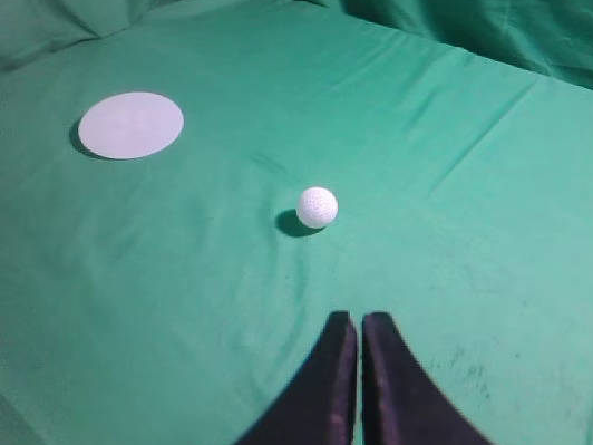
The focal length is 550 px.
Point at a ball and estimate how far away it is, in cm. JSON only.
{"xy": [318, 202], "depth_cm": 52.3}
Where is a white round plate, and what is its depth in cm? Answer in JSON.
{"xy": [137, 124], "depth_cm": 67.6}
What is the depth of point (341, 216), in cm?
55.7
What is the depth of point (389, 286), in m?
0.491
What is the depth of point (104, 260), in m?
0.520
